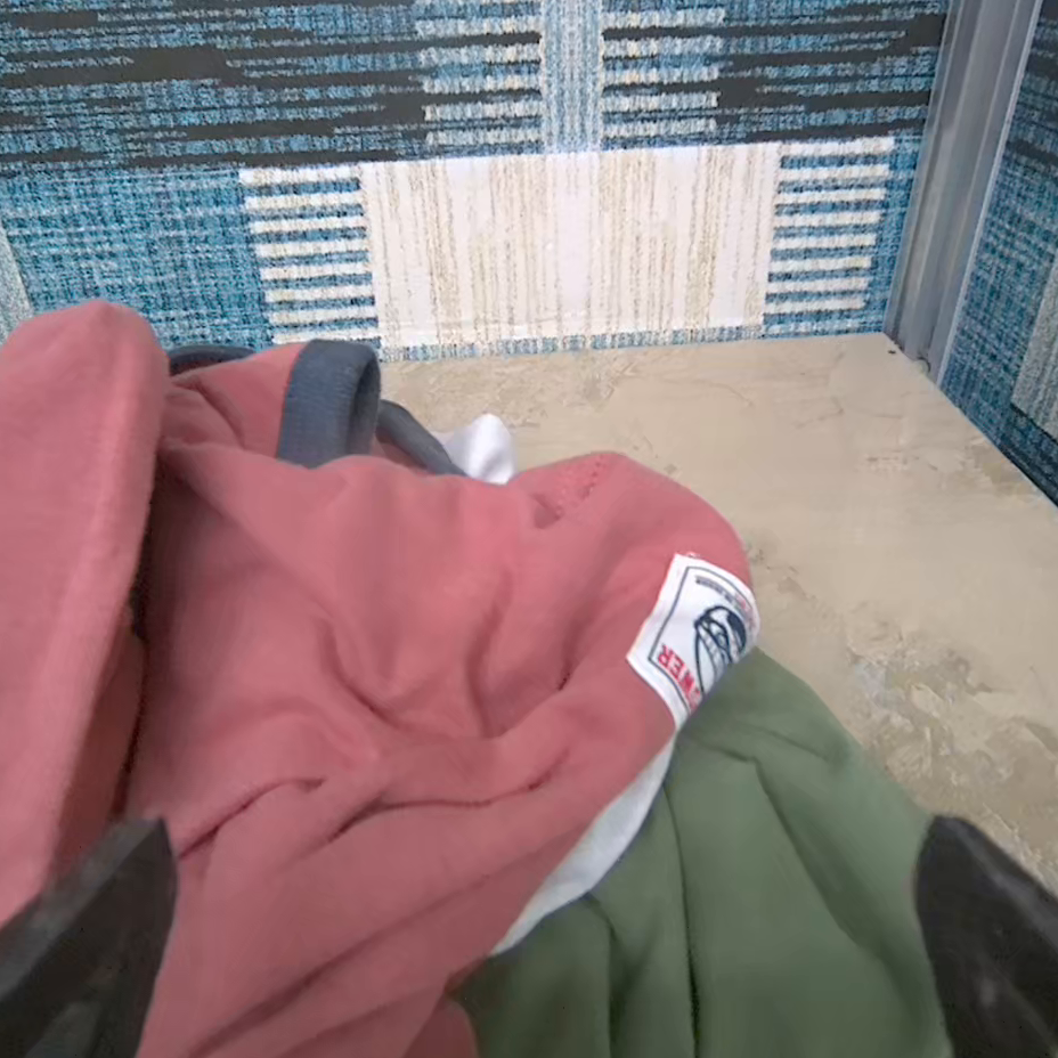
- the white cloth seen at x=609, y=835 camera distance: 162mm
